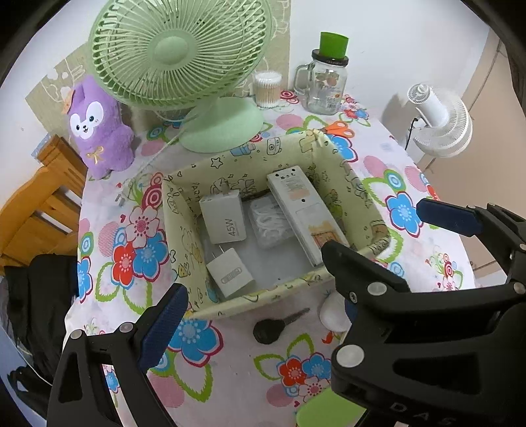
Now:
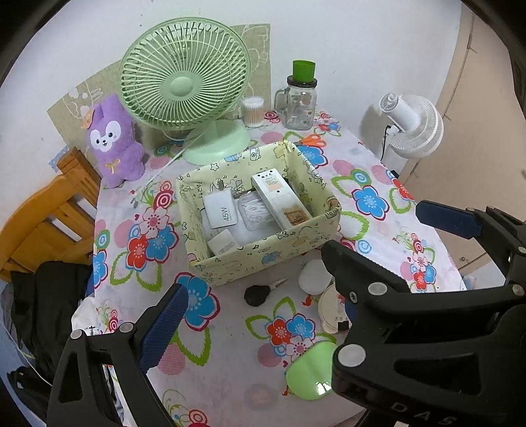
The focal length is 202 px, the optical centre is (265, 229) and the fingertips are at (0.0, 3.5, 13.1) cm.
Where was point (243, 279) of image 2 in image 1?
[253, 311]
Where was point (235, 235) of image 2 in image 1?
[243, 254]
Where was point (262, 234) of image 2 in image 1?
[278, 254]
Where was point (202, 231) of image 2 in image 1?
[200, 247]
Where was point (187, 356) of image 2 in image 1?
[186, 391]
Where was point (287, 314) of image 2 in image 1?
[303, 353]
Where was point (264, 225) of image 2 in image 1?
[280, 243]
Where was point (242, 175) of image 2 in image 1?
[254, 173]
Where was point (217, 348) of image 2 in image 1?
[220, 386]
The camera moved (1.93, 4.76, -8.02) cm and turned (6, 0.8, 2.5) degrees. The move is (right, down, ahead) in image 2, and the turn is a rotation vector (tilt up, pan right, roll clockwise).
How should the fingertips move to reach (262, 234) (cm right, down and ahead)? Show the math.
Same point in image 1: (278, 254)
Lens distortion: small
Corrected for the turn = (278, 254) rotated by (-6, -0.8, -2.5) degrees = (277, 275)
Disparity in y = 275 - 234 = 41 px
Pixels from centre = 275 - 229 = 46 px
Depth = (focal length * move down - pixels from centre * move ahead) / disparity = (202 * 4.76 - 46 * (-8.02)) / 41 = (961.52 - (-368.92)) / 41 = 1330.44 / 41 = 32.4 cm
Right of the camera = (x - centre x) * depth / focal length = (262 - 265) * 32.4 / 202 = -0.5 cm
Down from the camera = (y - centre y) * depth / focal length = (234 - 229) * 32.4 / 202 = 0.8 cm
Offset = (right, down, depth) - fingertips = (-0.5, 0.8, 32.4) - (0.0, 3.5, 13.1) = (-0.5, -2.7, 19.3) cm
Would the fingertips close on that exact spot? no
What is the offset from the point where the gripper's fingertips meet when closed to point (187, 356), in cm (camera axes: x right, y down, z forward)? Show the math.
Same point in image 1: (186, 391)
Lens distortion: too large to triangulate
Depth by eye ≈ 24.4 cm
Right of the camera ≈ -11.6 cm
Down from the camera ≈ 19.2 cm
Offset = (right, down, depth) - fingertips = (-11.6, 19.2, 24.4) - (0.0, 3.5, 13.1) = (-11.6, 15.7, 11.3) cm
Would the fingertips close on that exact spot? no
